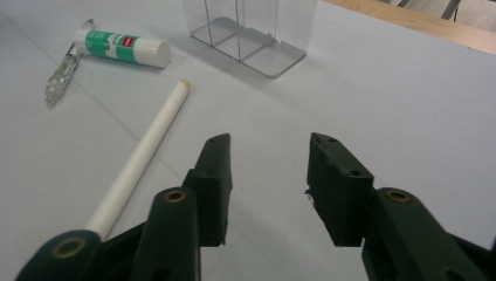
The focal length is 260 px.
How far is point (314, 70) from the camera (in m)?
0.243
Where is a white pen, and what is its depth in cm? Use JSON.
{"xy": [59, 80], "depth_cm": 23.3}
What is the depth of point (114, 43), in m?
0.242
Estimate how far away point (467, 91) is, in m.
0.221
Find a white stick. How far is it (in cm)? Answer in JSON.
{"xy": [101, 224], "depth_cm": 14.2}
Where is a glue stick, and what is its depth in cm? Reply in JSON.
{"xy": [128, 48], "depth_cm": 23.9}
